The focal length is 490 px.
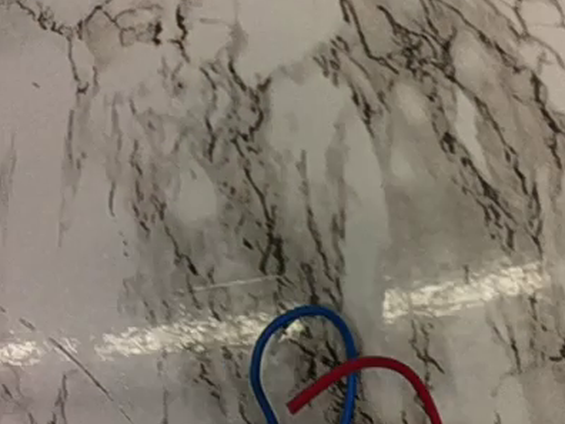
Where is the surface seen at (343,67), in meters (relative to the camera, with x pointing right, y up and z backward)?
(0.014, 0.034, -0.112)

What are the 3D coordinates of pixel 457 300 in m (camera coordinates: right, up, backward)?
(0.037, -0.019, -0.098)

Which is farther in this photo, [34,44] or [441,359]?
[34,44]

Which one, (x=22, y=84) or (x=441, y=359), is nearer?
(x=441, y=359)

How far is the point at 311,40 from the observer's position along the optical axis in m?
0.114

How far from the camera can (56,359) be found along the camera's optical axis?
0.348ft

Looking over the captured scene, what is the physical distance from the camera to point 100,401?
0.338 feet

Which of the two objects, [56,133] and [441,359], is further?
[56,133]

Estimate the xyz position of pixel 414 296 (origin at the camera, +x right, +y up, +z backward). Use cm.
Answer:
(2.8, -1.8, -10.0)

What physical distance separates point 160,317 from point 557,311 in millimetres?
88

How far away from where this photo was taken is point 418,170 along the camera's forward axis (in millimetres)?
105

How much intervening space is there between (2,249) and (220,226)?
0.060 meters

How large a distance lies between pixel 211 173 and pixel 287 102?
0.024m

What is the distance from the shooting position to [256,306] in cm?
10.3

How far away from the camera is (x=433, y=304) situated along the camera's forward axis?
0.324ft

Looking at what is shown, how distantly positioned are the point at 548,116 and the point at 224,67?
79 mm

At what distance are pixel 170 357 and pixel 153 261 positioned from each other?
0.021 meters

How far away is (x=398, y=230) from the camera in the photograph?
0.103m

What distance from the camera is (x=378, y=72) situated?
0.110 m

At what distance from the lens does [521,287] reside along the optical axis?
3.82 inches

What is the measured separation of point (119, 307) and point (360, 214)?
0.058 metres
